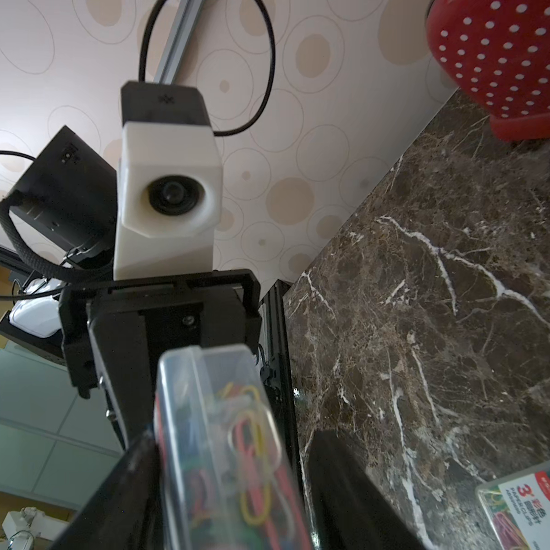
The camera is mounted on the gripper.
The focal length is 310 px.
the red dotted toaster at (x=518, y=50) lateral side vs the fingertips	Right.
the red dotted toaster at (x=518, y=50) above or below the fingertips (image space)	Above.
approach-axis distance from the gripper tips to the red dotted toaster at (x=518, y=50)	24.0 centimetres.
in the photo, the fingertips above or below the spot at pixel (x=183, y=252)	Below.
